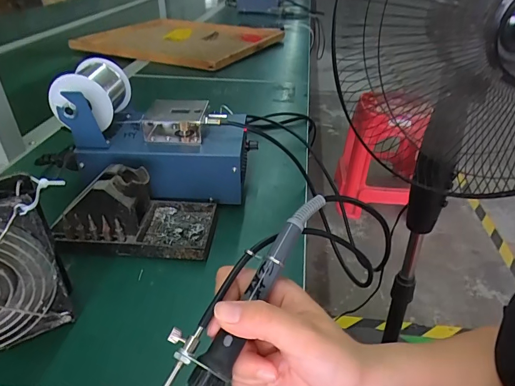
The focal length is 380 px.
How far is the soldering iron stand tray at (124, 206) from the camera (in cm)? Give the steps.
Edge pixels: (52, 226), (211, 242)
Actual size ~ 16.0 cm
Size in pixels = sqrt((211 - 52)**2 + (242 - 226)**2) = 160 px
Distance from the camera = focal length * actual size / size in pixels = 380 * 16.0 / 160 = 38.0 cm
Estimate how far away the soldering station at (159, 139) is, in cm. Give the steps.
Edge pixels: (47, 93), (245, 176)
Actual size ~ 24.9 cm
Size in pixels = sqrt((245 - 47)**2 + (176 - 93)**2) = 215 px
Distance from the camera = focal length * actual size / size in pixels = 380 * 24.9 / 215 = 44.0 cm
